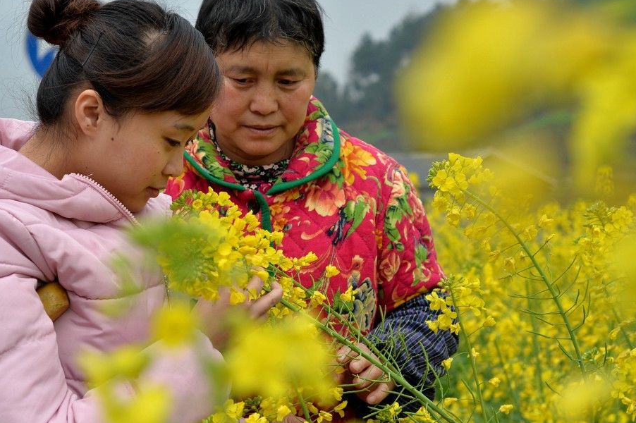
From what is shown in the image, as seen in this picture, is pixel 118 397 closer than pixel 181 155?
Yes

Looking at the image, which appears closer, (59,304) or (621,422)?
(59,304)

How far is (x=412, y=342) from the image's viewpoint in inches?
63.3

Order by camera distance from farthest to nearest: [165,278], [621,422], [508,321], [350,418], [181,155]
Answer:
[508,321] > [621,422] > [350,418] > [181,155] > [165,278]

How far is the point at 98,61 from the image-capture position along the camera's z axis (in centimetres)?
142

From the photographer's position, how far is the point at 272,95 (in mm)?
1734

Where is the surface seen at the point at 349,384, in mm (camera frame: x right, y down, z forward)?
(44, 240, 1288)

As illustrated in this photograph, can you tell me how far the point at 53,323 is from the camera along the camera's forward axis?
1265 millimetres

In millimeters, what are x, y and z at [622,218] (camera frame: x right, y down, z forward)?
(439, 11, 1340)

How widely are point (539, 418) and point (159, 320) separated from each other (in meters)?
2.13

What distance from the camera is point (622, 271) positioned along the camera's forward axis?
0.48 metres

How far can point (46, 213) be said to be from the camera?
4.25ft

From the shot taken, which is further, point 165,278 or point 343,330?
point 343,330

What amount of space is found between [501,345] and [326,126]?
1287mm

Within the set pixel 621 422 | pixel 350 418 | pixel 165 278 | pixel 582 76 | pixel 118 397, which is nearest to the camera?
pixel 582 76

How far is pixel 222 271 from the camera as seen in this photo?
89 cm

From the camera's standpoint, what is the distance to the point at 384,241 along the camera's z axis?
1.79 m

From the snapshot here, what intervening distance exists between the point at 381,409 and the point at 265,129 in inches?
25.0

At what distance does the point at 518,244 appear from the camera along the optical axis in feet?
4.33

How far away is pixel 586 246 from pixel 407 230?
0.48 meters

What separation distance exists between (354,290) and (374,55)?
642 mm

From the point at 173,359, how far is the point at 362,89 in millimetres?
527

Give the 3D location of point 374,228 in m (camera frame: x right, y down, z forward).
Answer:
(0.11, 0.03, 1.78)
